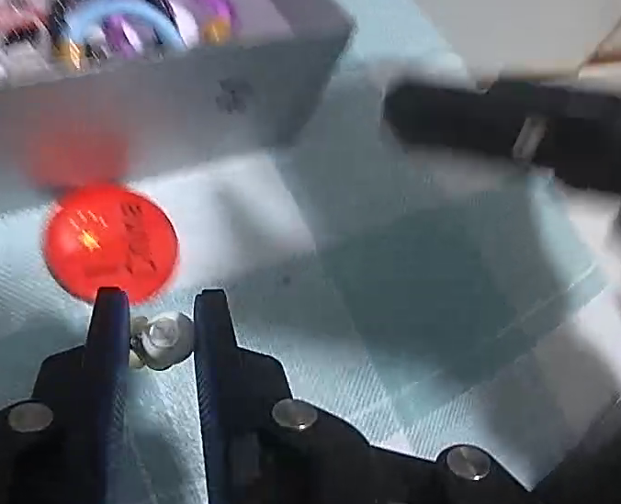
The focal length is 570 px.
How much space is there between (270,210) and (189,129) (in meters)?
0.045

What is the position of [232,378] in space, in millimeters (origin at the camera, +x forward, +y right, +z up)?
(90, -12, -21)

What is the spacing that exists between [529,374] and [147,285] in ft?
0.511

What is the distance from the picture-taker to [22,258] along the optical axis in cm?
15.7

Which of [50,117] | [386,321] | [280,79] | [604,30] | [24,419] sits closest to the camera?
[24,419]

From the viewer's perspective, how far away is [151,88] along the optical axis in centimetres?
14.4

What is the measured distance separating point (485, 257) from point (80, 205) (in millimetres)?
164

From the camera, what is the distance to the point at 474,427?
19.7 cm

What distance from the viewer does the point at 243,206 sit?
0.657 ft

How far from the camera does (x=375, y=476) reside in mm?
72

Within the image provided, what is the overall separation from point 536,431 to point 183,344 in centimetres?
15.8

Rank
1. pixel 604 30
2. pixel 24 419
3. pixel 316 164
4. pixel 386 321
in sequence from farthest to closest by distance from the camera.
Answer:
pixel 604 30, pixel 316 164, pixel 386 321, pixel 24 419

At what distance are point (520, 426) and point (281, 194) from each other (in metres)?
0.132

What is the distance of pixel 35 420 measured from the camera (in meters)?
0.074

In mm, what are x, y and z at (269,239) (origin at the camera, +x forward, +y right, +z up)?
(198, -14, 4)

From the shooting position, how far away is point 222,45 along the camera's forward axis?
5.71 inches

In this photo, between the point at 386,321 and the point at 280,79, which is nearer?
the point at 280,79

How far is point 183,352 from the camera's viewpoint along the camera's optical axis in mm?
122

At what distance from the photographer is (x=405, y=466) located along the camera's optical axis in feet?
0.269

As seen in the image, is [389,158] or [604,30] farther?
[604,30]

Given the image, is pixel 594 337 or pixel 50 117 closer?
pixel 50 117

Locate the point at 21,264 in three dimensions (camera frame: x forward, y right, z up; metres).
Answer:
(0.156, -0.087, -0.006)

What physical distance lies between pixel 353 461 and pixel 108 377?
0.136 feet
